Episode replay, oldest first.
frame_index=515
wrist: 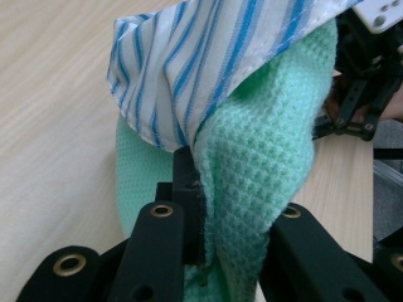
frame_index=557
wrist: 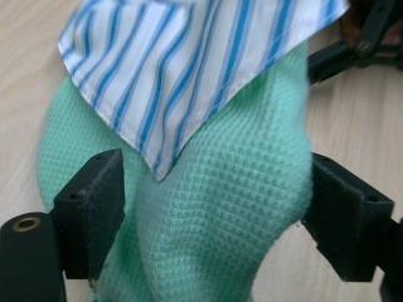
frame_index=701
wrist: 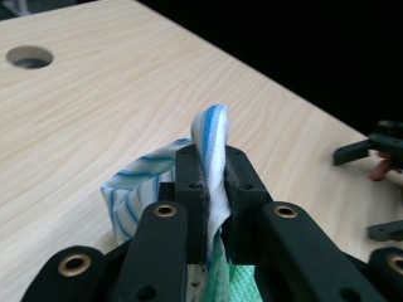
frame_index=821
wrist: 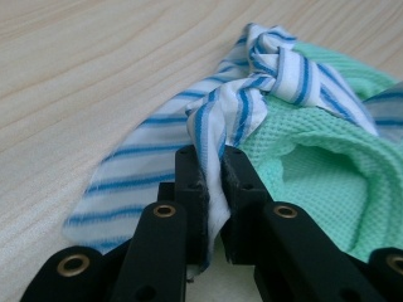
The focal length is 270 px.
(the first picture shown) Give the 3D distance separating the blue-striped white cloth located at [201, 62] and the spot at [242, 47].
1.6 cm
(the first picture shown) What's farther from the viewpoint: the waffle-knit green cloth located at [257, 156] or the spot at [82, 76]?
the spot at [82, 76]
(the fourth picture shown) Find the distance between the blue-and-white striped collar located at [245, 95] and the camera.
11.5 cm
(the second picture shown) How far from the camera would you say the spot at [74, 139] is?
13.2 cm
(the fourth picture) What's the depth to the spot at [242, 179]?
8.2 cm
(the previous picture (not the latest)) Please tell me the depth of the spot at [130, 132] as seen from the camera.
28.0 cm
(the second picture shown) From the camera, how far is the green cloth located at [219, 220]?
8.5 cm
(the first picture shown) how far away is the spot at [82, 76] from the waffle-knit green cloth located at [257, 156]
20.9 cm
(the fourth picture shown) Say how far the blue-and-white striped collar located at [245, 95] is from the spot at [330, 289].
8.1 cm
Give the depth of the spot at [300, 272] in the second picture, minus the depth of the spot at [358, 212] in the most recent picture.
2.8 cm
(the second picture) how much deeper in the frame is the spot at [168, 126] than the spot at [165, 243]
3.8 cm
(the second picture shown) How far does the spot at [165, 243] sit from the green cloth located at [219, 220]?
1.9 cm
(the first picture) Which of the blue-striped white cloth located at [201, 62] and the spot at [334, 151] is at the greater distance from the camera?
the spot at [334, 151]
